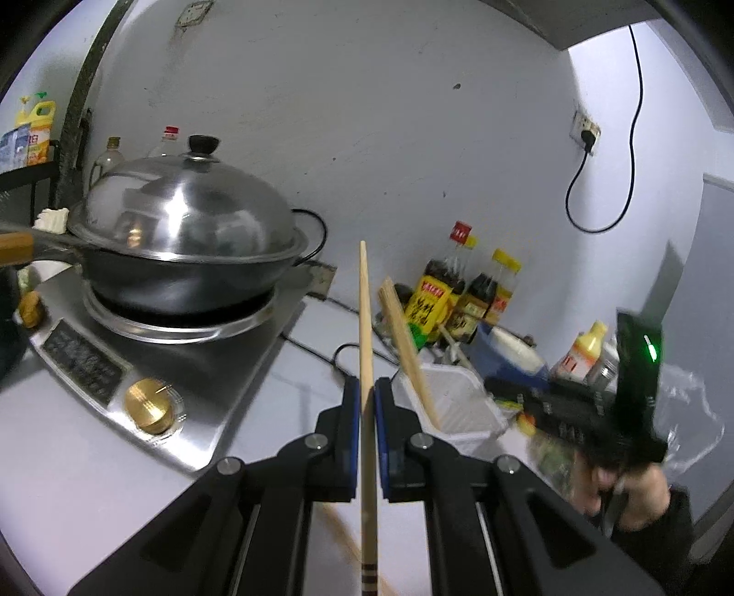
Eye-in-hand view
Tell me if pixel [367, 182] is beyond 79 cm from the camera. nope
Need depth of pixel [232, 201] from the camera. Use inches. 9.5 in
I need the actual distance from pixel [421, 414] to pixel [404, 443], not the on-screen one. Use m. 0.154 m
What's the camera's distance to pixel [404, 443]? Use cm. 8.2 cm
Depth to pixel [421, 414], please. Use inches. 8.8 in
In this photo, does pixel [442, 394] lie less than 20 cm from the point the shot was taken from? nope
